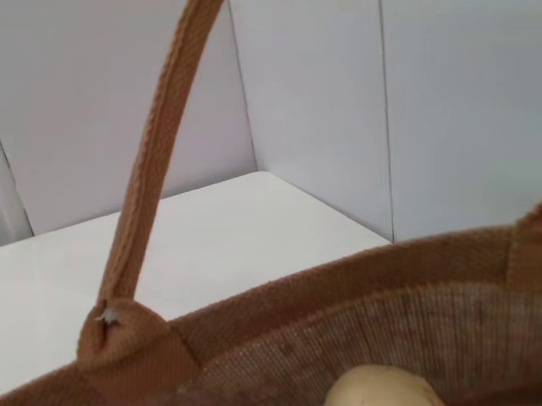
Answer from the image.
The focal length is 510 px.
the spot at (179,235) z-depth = 0.739 m
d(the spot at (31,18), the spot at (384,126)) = 0.530 m
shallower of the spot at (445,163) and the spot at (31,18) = the spot at (445,163)
